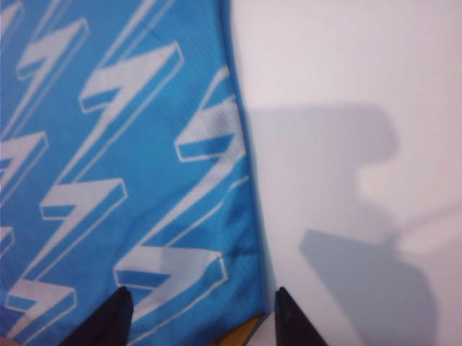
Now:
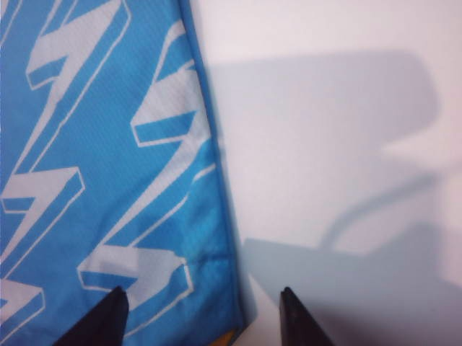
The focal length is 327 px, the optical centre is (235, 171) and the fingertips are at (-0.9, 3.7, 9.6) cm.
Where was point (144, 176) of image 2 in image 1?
[183, 185]
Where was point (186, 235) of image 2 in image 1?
[222, 233]
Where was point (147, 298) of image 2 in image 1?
[180, 291]
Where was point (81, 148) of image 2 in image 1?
[126, 162]
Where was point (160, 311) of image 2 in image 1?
[194, 300]
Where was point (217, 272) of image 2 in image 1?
[248, 265]
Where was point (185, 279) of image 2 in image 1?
[220, 269]
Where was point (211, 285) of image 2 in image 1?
[242, 275]
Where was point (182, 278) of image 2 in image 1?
[217, 269]
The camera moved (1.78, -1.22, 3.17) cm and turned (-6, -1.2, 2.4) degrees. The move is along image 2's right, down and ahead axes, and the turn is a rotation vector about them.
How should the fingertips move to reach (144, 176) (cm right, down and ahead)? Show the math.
Same point in image 1: (183, 185)
Lens distortion: small
With the camera's turn undone = (183, 185) rotated by (6, 1.2, -2.4) degrees = (190, 153)
Parallax in x = 190 - 144 = 46 px
Pixels from centre = 190 - 235 = -45 px
Depth = (focal length * move right - pixels from centre * move ahead) / parallax = (327 * 1.78 - (-45) * 3.17) / 46 = (582.06 - (-142.65)) / 46 = 724.71 / 46 = 15.8 cm
Right of the camera = (x - centre x) * depth / focal length = (144 - 235) * 15.8 / 327 = -4.4 cm
Down from the camera = (y - centre y) * depth / focal length = (176 - 171) * 15.8 / 327 = 0.2 cm
From the fingertips = (right, down, depth) - fingertips = (-4.4, 0.2, 15.8) - (-0.9, 3.7, 9.6) = (-3.5, -3.5, 6.2) cm
Between the fingers? no
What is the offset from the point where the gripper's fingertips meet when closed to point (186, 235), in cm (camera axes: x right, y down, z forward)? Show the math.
Same point in image 1: (222, 233)
Lens distortion: small
With the camera's turn undone = (222, 233) rotated by (6, 1.2, -2.4) degrees = (231, 198)
Parallax in x = 231 - 186 = 45 px
Pixels from centre = 231 - 235 = -4 px
Depth = (focal length * move right - pixels from centre * move ahead) / parallax = (327 * 1.78 - (-4) * 3.17) / 45 = (582.06 - (-12.68)) / 45 = 594.74 / 45 = 13.2 cm
Right of the camera = (x - centre x) * depth / focal length = (186 - 235) * 13.2 / 327 = -2.0 cm
Down from the camera = (y - centre y) * depth / focal length = (235 - 171) * 13.2 / 327 = 2.6 cm
From the fingertips = (right, down, depth) - fingertips = (-2.0, 2.6, 13.2) - (-0.9, 3.7, 9.6) = (-1.1, -1.1, 3.6) cm
Between the fingers? no
